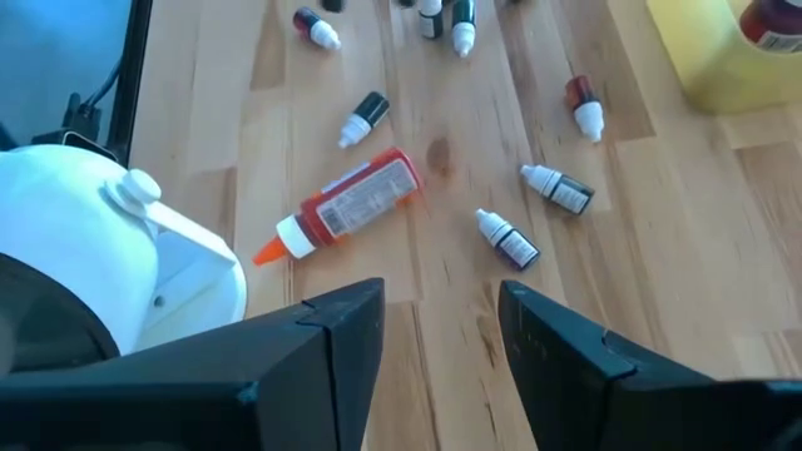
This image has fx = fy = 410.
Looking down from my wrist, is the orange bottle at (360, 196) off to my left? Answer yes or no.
Yes
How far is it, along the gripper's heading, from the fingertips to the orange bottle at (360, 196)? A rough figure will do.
16 cm
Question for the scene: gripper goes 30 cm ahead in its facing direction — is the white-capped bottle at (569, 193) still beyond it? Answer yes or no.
No
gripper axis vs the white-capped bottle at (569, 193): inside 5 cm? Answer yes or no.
No
